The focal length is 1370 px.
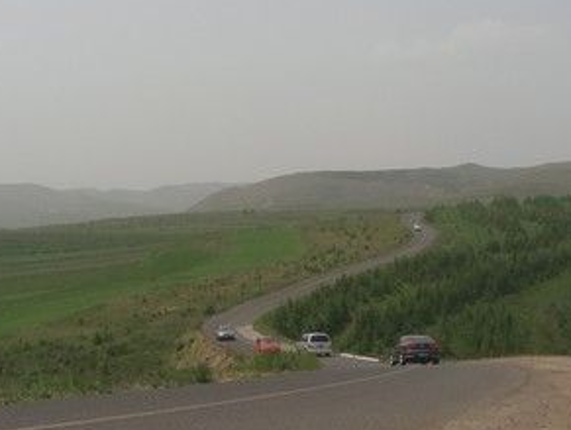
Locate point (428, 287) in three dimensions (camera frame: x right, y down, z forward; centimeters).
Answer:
(771, 393, 7438)

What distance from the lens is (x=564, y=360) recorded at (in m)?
35.1

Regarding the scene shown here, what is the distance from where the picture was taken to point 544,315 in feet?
201

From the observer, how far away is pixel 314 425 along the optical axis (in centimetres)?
1740

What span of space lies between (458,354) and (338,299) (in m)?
17.9

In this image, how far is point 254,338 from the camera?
63332 mm

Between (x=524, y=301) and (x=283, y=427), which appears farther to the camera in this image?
(x=524, y=301)

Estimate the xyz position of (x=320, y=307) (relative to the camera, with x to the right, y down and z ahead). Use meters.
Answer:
(1.88, 4.94, 73.43)

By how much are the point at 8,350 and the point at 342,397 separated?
40.4 metres

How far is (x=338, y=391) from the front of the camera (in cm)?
2431

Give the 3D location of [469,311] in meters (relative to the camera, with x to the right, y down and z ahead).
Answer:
(8.79, 4.60, 65.90)

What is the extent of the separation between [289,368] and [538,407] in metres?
16.1

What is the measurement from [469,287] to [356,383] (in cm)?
4652

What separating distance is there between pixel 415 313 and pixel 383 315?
1614 millimetres

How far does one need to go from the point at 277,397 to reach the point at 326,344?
3648cm

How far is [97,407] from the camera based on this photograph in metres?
19.0

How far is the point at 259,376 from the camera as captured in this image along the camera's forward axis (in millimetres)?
30267

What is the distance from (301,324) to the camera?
231 feet

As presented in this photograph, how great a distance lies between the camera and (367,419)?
59.8 feet
